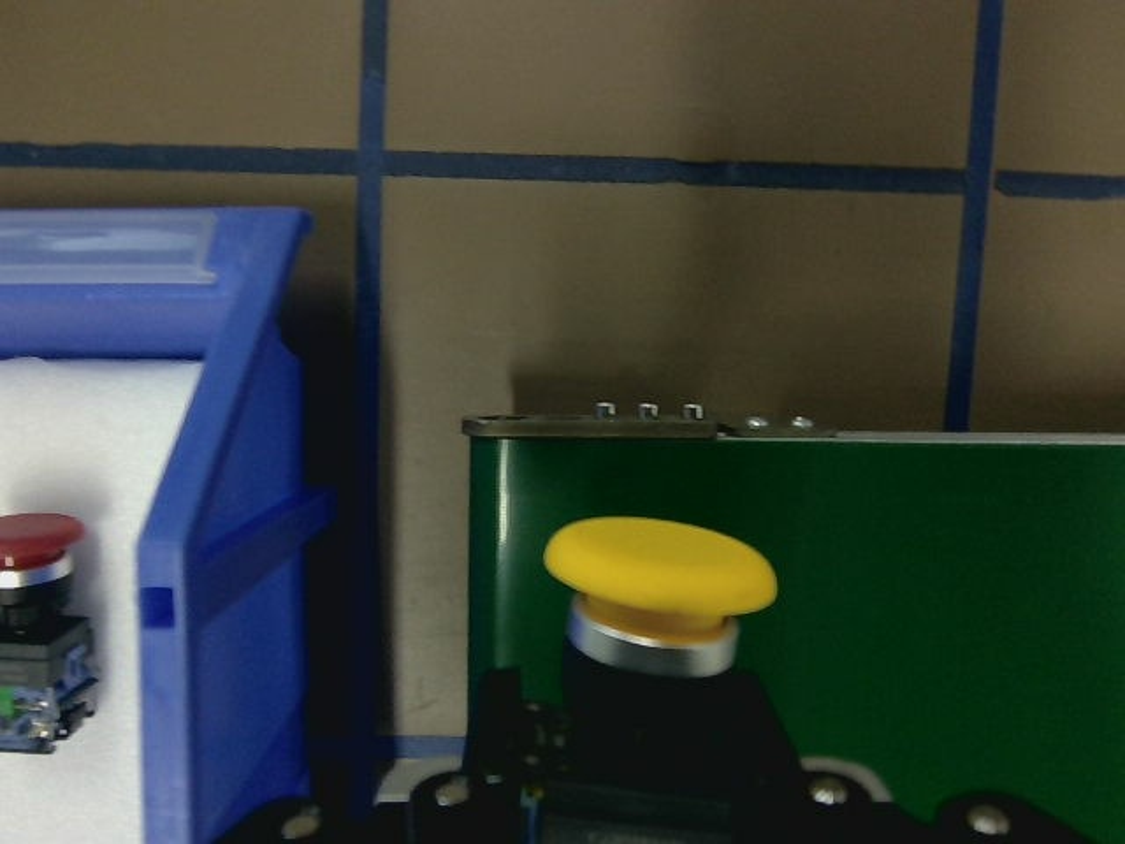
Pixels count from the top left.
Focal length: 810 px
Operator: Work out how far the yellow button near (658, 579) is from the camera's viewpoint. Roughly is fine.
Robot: 0.14 m
